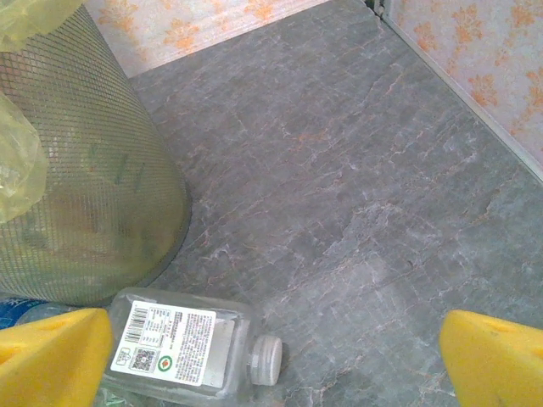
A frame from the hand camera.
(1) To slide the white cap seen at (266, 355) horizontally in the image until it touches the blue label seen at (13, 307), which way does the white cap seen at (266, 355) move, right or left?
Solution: Left
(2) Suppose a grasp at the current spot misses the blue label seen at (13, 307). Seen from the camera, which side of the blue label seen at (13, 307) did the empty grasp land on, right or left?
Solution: Right
